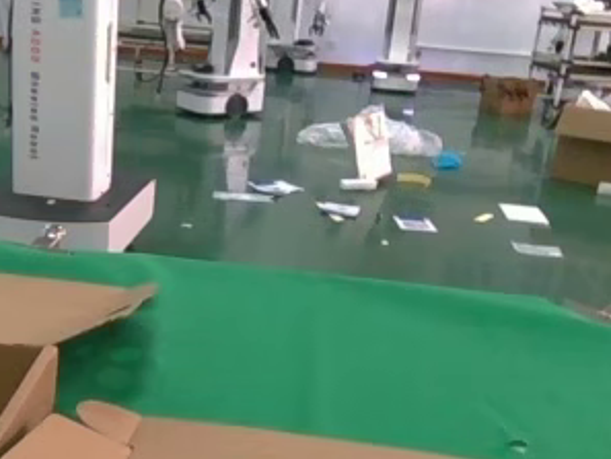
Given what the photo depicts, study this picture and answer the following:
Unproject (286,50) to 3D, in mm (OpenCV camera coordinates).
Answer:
(-163, -1400, 6447)

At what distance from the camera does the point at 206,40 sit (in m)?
5.446

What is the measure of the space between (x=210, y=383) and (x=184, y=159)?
384.8 cm

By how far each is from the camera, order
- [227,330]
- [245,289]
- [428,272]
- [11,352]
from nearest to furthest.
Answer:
1. [11,352]
2. [227,330]
3. [245,289]
4. [428,272]

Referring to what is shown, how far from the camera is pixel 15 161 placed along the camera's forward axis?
2.432 metres

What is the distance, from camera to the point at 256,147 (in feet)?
15.516

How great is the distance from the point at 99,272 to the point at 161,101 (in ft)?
16.936

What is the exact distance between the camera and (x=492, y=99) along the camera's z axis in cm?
632.4

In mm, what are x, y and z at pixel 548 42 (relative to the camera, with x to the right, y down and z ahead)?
(1826, -1428, 6587)

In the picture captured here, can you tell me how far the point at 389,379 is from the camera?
591 mm

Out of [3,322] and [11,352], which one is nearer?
[11,352]

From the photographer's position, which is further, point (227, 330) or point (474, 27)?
point (474, 27)

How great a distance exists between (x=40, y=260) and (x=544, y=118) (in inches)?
228.98

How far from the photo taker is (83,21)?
2281 mm

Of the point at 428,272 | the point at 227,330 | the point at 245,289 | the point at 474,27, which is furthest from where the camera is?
the point at 474,27

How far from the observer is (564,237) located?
3.787 meters

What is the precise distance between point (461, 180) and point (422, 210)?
0.732 metres

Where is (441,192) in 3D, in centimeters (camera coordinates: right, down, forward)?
(66.8, -18.3, 423.8)

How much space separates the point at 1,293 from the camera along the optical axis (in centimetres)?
62.6

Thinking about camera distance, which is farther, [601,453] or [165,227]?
[165,227]

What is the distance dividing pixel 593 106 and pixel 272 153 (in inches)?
69.09

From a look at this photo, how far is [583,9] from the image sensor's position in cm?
604.2

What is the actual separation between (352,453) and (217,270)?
0.326 metres
